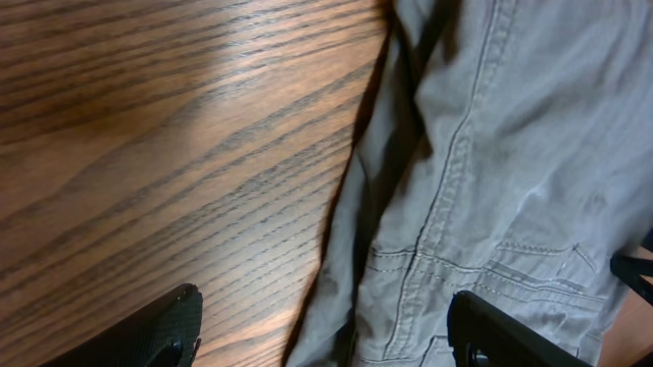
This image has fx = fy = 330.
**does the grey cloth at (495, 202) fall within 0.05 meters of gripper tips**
Nope

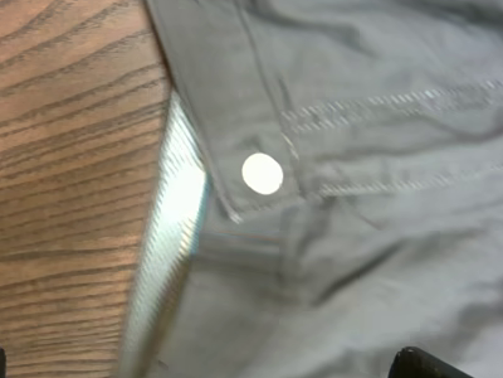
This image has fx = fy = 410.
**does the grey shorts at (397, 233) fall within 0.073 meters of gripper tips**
Nope

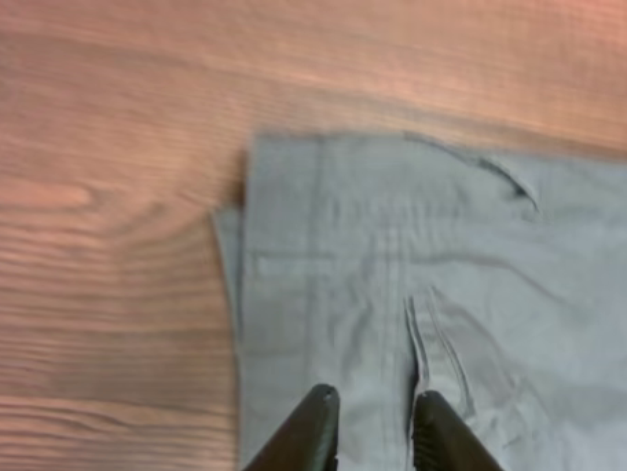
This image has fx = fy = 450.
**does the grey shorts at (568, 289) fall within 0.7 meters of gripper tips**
Yep

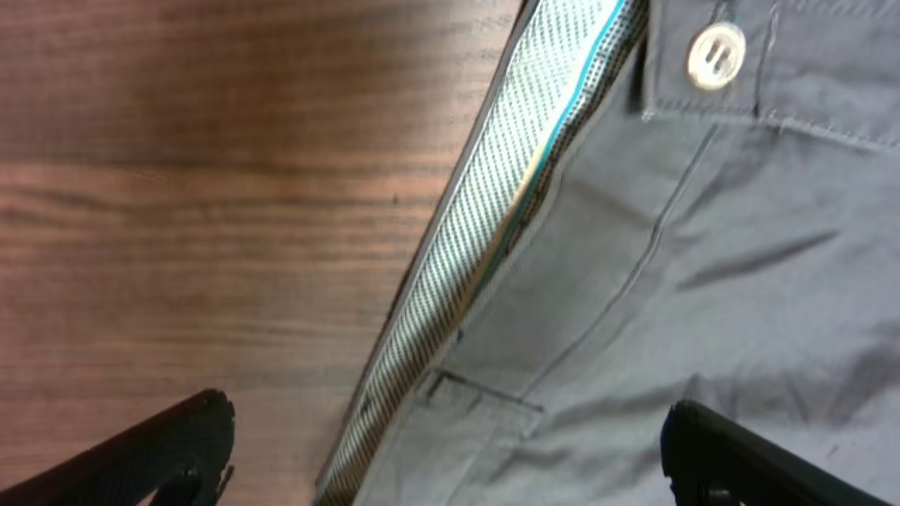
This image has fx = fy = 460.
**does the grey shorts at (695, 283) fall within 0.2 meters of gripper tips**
Yep

